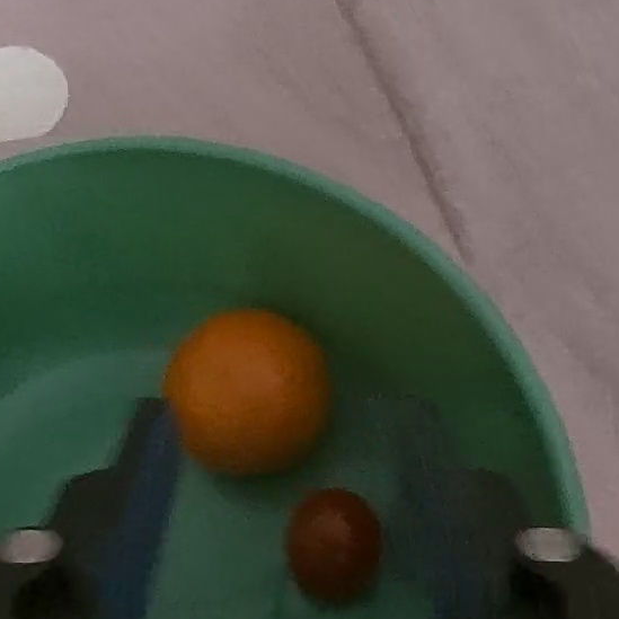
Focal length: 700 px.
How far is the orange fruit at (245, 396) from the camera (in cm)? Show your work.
Actual size ≈ 4.3 cm
Endpoints: (236, 311), (255, 474)
Apparent size = √((255 − 236)² + (474 − 311)²) = 164 px
Distance = focal length × actual size / apparent size = 700 × 4.3 / 164 = 18.4 cm
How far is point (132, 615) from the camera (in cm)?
7.4
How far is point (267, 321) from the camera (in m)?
0.181
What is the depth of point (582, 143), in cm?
24.6
